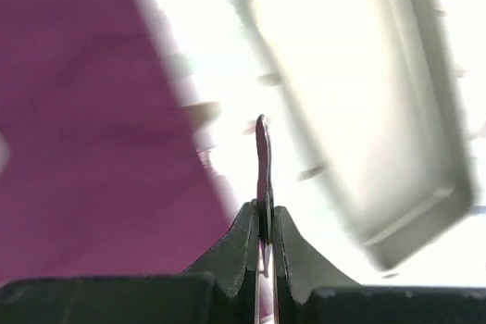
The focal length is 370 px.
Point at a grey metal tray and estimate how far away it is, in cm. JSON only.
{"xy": [340, 17], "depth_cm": 19.5}
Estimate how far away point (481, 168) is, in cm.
27.8
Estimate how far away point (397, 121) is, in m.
0.235
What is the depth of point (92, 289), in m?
0.033
